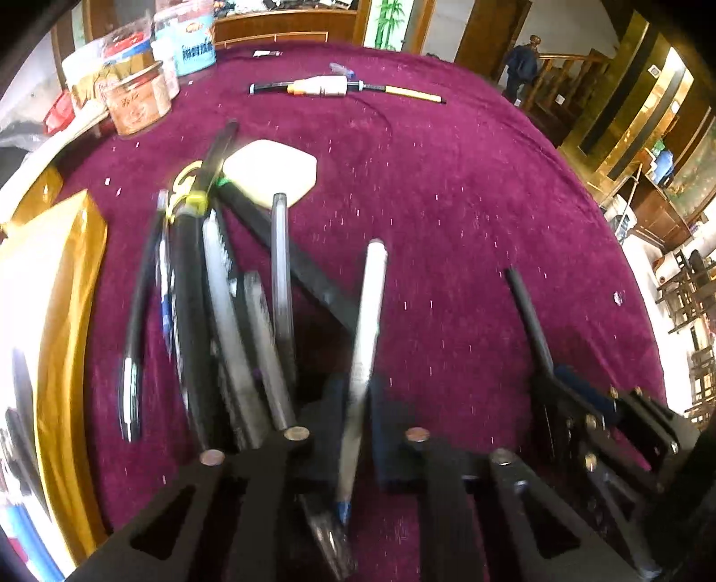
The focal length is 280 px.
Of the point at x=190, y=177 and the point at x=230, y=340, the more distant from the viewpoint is the point at x=190, y=177.
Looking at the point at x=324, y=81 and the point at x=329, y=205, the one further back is the point at x=324, y=81.
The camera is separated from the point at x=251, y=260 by 15.1 centimeters.
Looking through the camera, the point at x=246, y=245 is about 15.5 centimeters away.
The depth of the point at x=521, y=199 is 22.4 centimeters.
